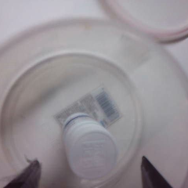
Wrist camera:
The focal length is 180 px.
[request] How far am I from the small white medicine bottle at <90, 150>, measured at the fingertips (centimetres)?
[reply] 1.4 centimetres
